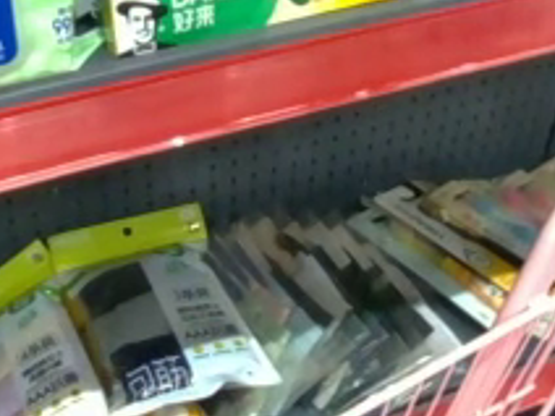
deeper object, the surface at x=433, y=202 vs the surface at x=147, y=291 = The surface at x=433, y=202.
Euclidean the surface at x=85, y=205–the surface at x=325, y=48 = 0.409 m.
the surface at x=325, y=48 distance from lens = 0.521 m.
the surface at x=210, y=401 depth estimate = 0.791 m.
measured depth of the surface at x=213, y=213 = 0.941 m.
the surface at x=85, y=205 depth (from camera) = 0.854 m.
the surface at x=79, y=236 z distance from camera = 0.840 m.
